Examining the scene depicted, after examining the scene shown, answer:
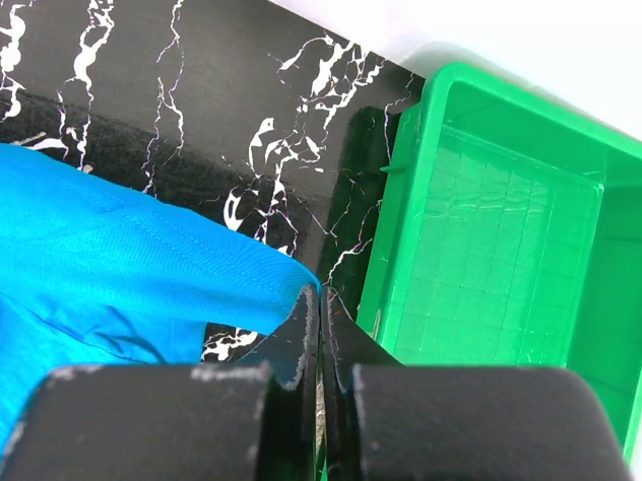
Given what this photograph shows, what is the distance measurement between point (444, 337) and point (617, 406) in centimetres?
29.6

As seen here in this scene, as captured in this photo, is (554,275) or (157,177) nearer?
(157,177)

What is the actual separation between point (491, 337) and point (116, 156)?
1.004ft

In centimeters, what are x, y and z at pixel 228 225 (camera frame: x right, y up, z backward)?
(-5.9, 0.9, -25.3)

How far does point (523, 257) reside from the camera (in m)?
0.333

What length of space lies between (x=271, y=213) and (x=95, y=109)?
4.60 inches

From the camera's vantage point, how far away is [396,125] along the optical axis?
288 mm

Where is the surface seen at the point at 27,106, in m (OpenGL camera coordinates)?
(-0.157, 0.072, -0.213)

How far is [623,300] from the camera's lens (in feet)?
1.075

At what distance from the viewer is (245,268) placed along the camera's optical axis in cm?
16.3

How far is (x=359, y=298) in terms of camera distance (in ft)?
0.945

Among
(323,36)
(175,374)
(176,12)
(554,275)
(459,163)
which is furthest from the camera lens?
(554,275)

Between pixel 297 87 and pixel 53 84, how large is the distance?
0.139 metres

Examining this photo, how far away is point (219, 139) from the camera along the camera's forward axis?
0.812ft

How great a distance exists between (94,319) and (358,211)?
0.176 metres

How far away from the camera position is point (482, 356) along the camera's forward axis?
32.5 cm

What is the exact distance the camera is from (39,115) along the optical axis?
215 millimetres

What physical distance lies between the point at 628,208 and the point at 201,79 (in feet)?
1.171

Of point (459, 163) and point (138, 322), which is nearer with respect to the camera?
point (138, 322)

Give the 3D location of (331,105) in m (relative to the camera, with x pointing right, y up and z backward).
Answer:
(0.007, 0.092, -0.270)

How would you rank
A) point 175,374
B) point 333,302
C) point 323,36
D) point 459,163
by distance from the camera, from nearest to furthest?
point 175,374
point 333,302
point 323,36
point 459,163

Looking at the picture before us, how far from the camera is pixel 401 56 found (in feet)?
0.898

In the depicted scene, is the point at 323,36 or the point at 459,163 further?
the point at 459,163
